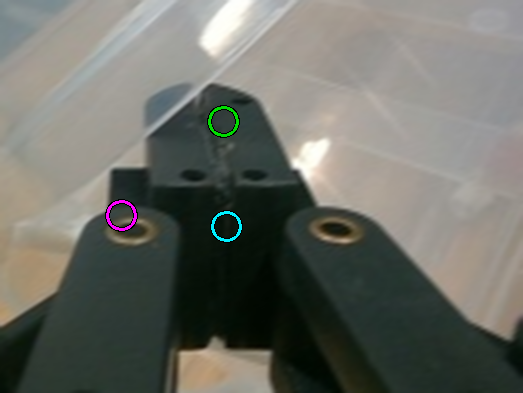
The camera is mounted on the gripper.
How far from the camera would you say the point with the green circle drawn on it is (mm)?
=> 111
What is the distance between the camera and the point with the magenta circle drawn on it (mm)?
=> 80
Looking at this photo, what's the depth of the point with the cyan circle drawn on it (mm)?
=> 90
